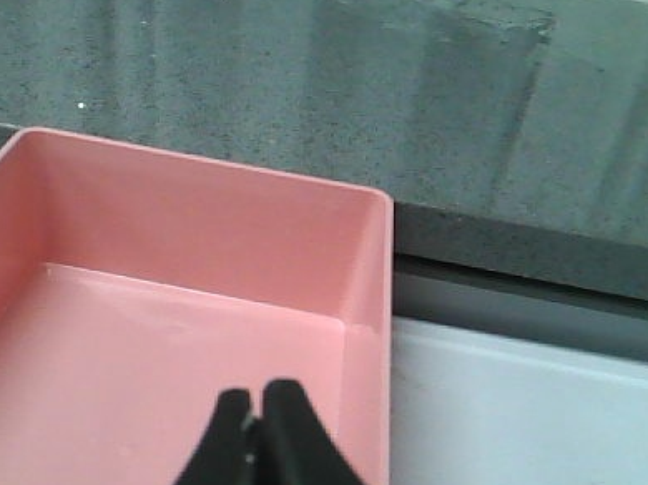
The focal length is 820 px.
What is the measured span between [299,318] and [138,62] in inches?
9.98

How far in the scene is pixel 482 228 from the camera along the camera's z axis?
532 millimetres

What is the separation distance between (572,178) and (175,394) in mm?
321

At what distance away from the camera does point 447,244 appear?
1.774 ft

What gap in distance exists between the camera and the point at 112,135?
533 mm

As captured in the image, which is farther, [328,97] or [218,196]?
[328,97]

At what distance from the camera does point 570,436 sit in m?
0.516

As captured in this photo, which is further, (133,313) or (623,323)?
(623,323)

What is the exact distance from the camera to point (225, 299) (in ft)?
1.818

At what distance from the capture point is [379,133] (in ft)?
2.003

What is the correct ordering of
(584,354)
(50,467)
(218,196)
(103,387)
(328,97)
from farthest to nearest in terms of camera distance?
(328,97) > (584,354) > (218,196) > (103,387) > (50,467)

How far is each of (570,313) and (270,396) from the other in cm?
49.9

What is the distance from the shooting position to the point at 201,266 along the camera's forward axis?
0.545 m

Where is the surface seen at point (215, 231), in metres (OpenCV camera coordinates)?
(-0.071, -0.007, 0.529)

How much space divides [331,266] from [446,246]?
0.248 feet

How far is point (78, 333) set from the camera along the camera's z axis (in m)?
0.499

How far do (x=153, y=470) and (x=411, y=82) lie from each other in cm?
42.0

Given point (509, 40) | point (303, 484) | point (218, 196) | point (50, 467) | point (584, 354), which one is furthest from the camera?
point (509, 40)

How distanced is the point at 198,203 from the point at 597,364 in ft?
0.964

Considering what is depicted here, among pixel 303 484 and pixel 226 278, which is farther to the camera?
pixel 226 278

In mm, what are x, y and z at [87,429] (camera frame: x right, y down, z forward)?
(-128, 101, 436)

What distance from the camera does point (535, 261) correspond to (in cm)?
54.4

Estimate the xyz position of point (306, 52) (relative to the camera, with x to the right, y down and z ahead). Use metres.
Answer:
(-0.016, -0.171, 0.733)
